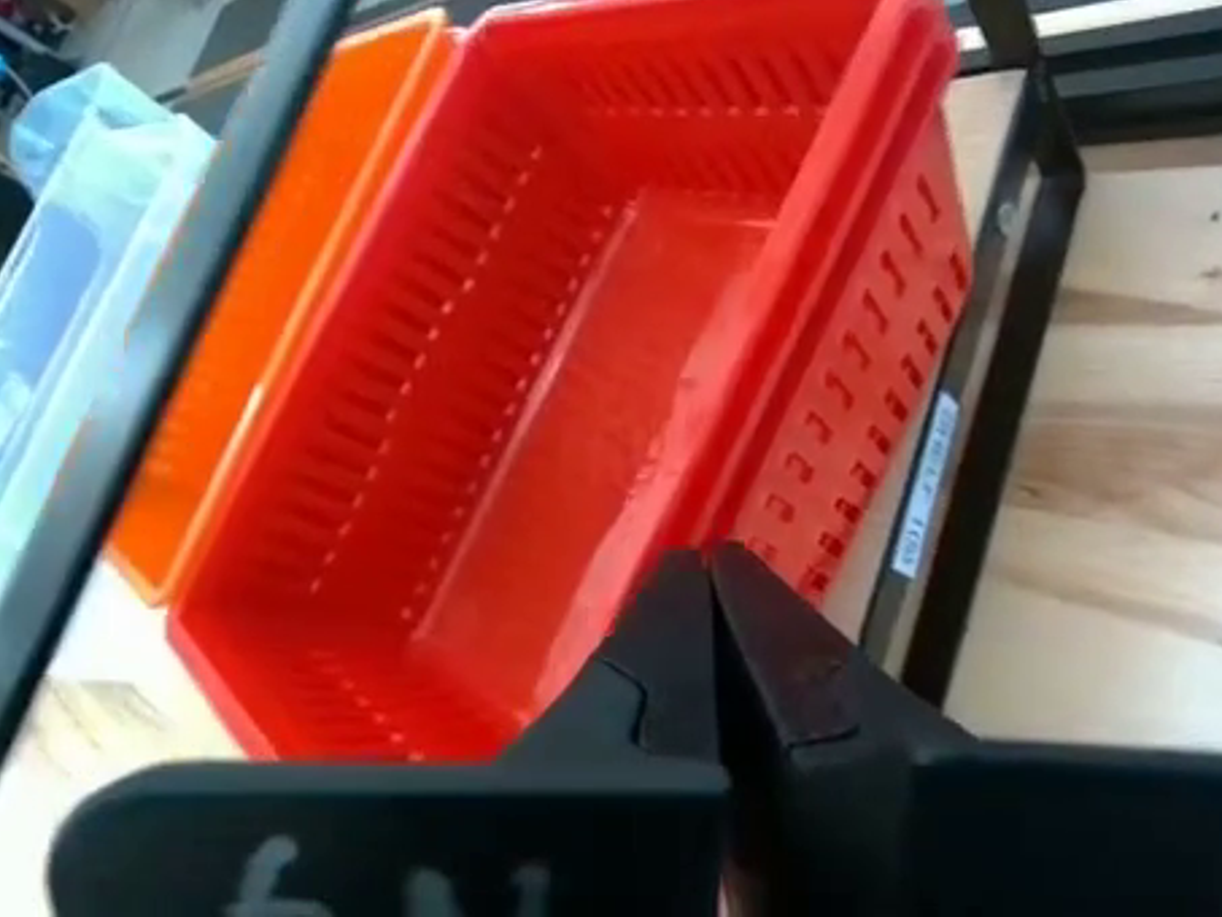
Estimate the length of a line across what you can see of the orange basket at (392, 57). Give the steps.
Physical size ≈ 16.8 cm
Edge pixels: (123, 574), (413, 16)
Apparent size = √((413 − 123)² + (574 − 16)²) = 629 px
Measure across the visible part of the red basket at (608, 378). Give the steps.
Physical size ≈ 12.6 cm
Edge pixels: (364, 233), (858, 510)
Apparent size = √((858 − 364)² + (510 − 233)²) = 566 px
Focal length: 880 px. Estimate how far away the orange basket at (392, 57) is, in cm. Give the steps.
Distance from the camera = focal length × physical size ÷ apparent size = 880 × 16.8 ÷ 629 = 23.5 cm
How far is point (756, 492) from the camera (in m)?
0.142
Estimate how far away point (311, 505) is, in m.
0.208
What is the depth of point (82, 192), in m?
0.274
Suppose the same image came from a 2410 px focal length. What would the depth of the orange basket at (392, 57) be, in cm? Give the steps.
Distance from the camera = focal length × physical size ÷ apparent size = 2410 × 16.8 ÷ 629 = 64.4 cm
